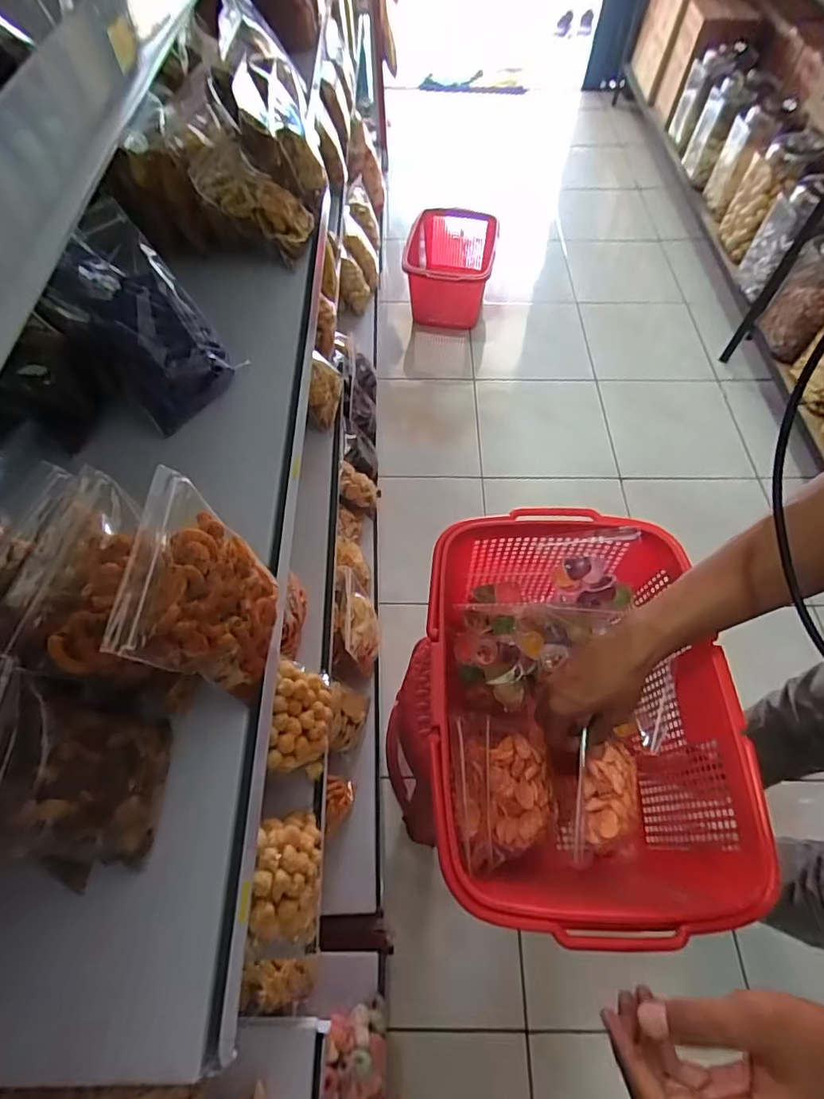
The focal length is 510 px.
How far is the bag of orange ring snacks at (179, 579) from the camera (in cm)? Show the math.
Edges: (187, 478), (129, 660)
Physical size ≈ 11.9 cm
Apparent size = √((187 − 129)² + (660 − 478)²) = 191 px
Distance from the camera = focal length × physical size ÷ apparent size = 510 × 11.9 ÷ 191 = 31.8 cm
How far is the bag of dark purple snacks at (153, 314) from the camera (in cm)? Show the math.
Edges: (70, 236), (210, 403)
Physical size ≈ 20.1 cm
Apparent size = √((210 − 70)² + (403 − 236)²) = 218 px
Distance from the camera = focal length × physical size ÷ apparent size = 510 × 20.1 ÷ 218 = 47.0 cm
